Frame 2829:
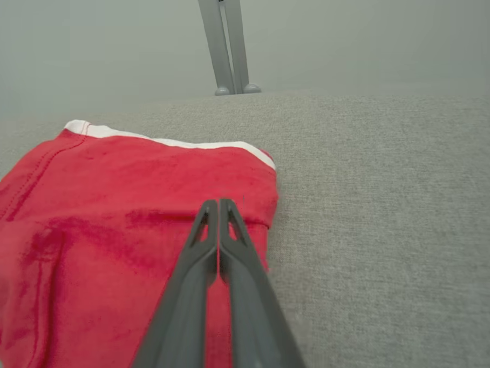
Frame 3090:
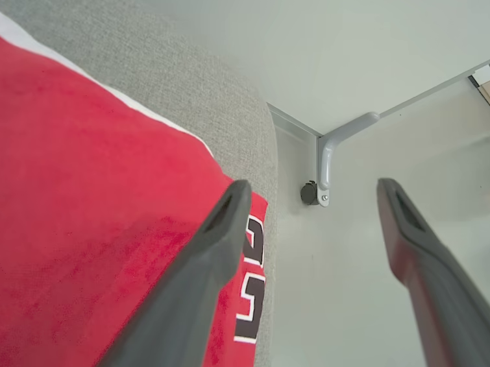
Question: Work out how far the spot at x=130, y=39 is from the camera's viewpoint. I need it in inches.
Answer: 9.9

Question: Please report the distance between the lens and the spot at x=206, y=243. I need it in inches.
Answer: 3.3

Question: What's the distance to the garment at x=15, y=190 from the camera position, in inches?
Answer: 5.8

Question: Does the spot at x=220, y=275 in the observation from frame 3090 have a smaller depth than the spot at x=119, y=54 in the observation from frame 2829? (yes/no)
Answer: yes

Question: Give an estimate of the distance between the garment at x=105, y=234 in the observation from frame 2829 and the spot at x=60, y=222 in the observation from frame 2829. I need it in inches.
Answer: 1.1

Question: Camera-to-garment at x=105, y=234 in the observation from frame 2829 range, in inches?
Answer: 5.1

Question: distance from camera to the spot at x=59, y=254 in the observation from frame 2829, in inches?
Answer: 5.0

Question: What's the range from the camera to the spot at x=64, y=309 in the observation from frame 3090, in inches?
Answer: 5.9

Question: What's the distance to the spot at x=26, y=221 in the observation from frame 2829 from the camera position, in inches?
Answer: 5.2

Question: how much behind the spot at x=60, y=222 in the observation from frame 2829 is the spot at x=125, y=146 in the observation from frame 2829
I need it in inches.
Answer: 1.4

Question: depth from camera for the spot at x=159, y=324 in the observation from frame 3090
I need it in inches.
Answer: 2.6

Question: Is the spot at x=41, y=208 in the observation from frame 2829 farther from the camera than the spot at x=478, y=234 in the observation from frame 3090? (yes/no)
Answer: no

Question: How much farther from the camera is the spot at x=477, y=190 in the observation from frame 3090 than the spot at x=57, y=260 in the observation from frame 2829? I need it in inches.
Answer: 71.1

